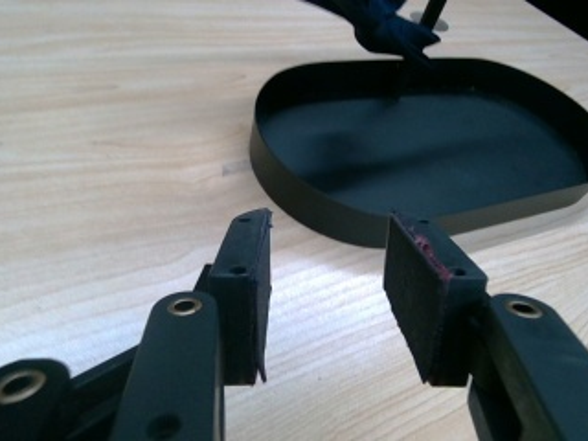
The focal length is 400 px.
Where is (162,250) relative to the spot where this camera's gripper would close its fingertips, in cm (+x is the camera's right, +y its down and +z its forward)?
(-7.7, 0.8, 9.2)

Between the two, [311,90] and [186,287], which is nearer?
[186,287]

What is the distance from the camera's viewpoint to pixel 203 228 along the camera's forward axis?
0.721 ft

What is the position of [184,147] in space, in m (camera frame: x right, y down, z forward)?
(-0.071, -0.047, 0.257)

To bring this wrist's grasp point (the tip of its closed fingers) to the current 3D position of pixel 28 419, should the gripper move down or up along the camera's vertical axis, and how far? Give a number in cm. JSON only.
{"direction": "down", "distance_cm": 1.7}

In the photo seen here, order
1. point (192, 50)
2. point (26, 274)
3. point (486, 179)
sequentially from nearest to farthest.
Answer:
1. point (26, 274)
2. point (486, 179)
3. point (192, 50)

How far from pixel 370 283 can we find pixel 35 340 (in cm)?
16.1

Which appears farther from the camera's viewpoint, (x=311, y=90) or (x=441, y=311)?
(x=311, y=90)

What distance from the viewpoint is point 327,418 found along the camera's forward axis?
0.170 meters

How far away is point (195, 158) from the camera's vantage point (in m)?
0.253

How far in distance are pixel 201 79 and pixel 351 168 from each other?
137 mm

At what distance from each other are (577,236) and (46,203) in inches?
13.41

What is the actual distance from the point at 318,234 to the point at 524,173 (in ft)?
0.626

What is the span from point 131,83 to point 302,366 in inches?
9.07

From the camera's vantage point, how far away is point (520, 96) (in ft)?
1.230

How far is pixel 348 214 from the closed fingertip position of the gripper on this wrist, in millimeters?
104

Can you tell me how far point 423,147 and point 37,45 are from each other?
300 millimetres

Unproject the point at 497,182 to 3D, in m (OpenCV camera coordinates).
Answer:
(0.152, -0.028, 0.299)

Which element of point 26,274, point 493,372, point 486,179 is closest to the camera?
point 493,372

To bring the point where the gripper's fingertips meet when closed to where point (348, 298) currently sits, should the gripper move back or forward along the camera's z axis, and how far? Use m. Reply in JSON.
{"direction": "forward", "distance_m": 0.097}

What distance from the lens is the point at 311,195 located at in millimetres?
216

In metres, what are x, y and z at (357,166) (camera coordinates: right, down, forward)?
(0.044, -0.038, 0.278)

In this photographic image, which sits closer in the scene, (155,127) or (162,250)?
(162,250)

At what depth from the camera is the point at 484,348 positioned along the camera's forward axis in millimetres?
70

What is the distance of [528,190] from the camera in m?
0.301

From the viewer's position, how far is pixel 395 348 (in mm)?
198

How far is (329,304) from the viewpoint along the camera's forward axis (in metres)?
0.206
